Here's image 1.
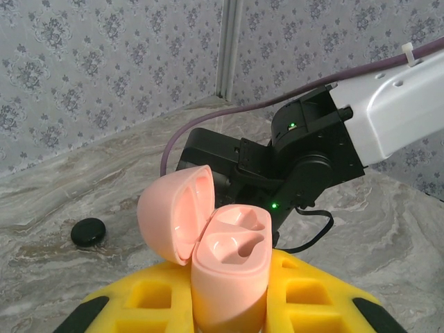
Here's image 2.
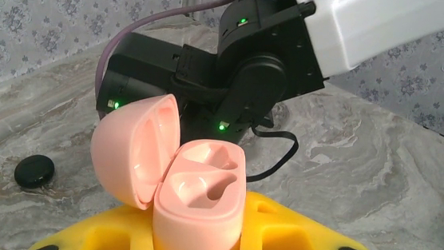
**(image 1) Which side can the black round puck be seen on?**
left

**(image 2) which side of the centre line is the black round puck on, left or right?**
left

